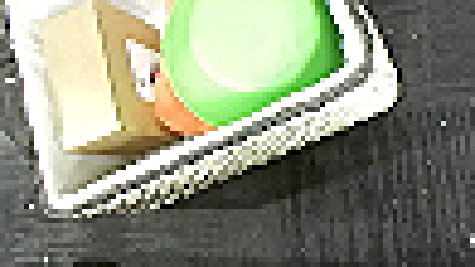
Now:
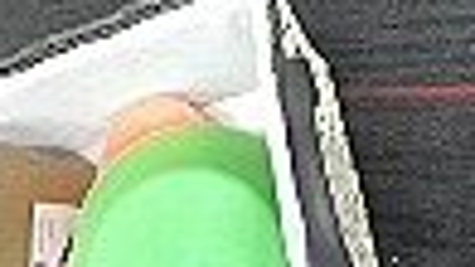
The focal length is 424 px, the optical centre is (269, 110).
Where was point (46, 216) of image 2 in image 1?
[135, 51]
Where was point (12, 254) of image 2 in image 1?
[123, 70]
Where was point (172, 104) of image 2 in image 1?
out of view
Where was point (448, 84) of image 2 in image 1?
out of view
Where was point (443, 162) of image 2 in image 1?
out of view
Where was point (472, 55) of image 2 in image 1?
out of view
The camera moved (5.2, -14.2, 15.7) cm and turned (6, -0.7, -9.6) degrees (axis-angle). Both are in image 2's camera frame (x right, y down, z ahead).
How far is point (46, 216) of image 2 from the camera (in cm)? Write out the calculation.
In image 1: (135, 51)
Lens distortion: small
Without the rotation = (135, 51) rotated by (-6, 0.7, 9.6) degrees = (150, 75)
Disparity in y = 75 - 216 = -141 px
Pixels from centre = 75 - 110 = -35 px
Depth = (focal length * move down - pixels from centre * move ahead) / disparity = (424 * (-14.2) - (-35) * 15.7) / (-141) = (-6020.8 - (-549.5)) / (-141) = -5471.3 / (-141) = 38.8 cm
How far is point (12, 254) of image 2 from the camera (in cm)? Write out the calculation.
In image 1: (123, 70)
Lens distortion: small
Without the rotation = (123, 70) rotated by (-6, 0.7, 9.6) degrees = (135, 91)
Disparity in y = 91 - 254 = -163 px
Pixels from centre = 91 - 110 = -19 px
Depth = (focal length * move down - pixels from centre * move ahead) / disparity = (424 * (-14.2) - (-19) * 15.7) / (-163) = (-6020.8 - (-298.3)) / (-163) = -5722.5 / (-163) = 35.1 cm
